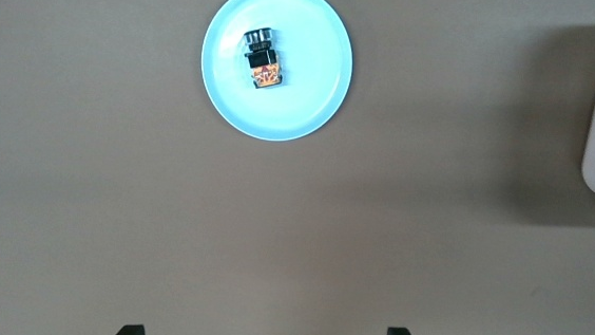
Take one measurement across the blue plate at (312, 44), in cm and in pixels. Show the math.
Physical size ≈ 18.5 cm
Edges: (202, 61), (351, 61)
Size in the image = 351 - 202 = 149 px
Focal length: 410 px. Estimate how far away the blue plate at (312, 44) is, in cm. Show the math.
Depth = focal length * physical size / size in the image = 410 * 18.5 / 149 = 50.9 cm
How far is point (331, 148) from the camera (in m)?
0.548
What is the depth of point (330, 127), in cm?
54.0
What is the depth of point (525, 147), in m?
0.535
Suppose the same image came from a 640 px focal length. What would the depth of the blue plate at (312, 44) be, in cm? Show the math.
Depth = focal length * physical size / size in the image = 640 * 18.5 / 149 = 79.5 cm
